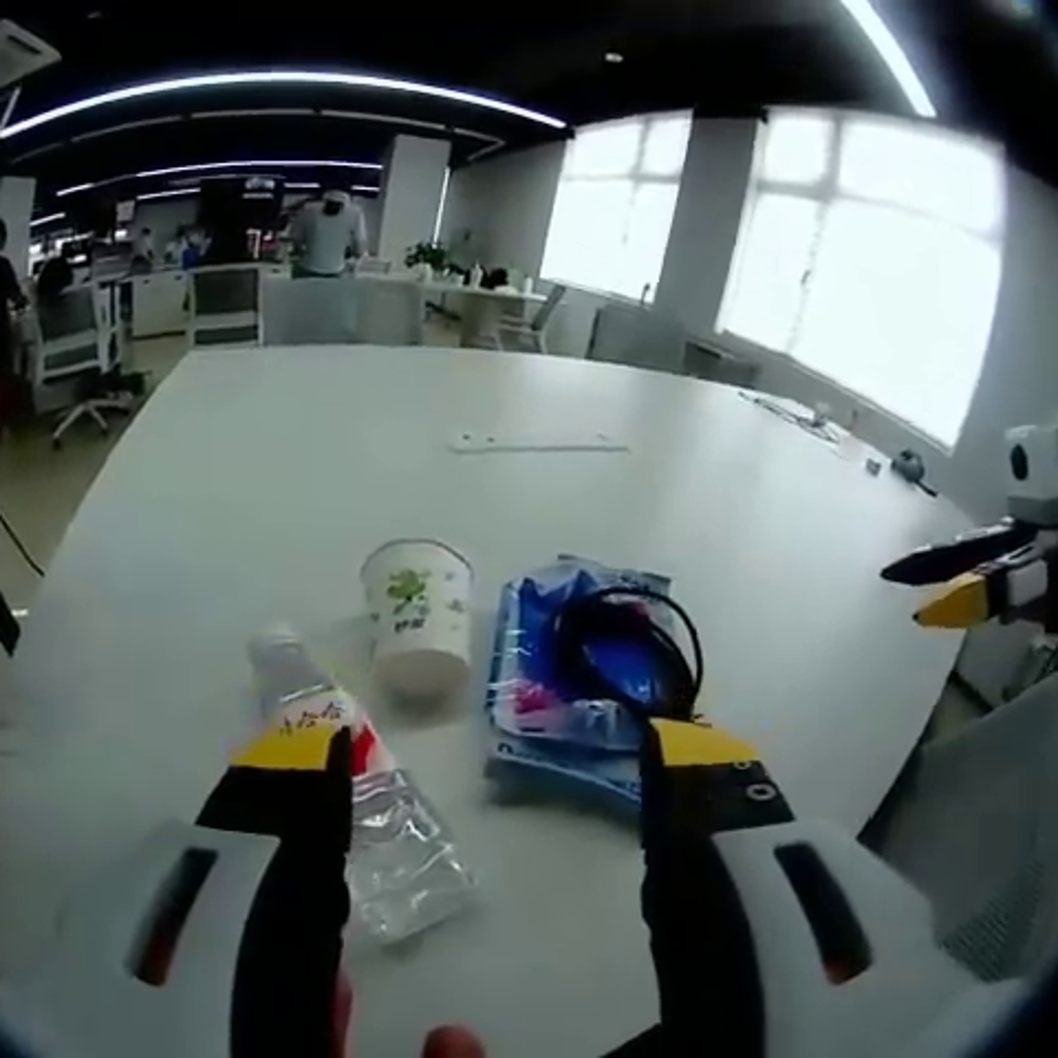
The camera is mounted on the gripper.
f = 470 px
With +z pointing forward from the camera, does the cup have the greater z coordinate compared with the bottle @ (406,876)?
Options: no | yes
yes
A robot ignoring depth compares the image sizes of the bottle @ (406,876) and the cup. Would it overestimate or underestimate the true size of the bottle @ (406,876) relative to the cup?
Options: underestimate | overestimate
overestimate
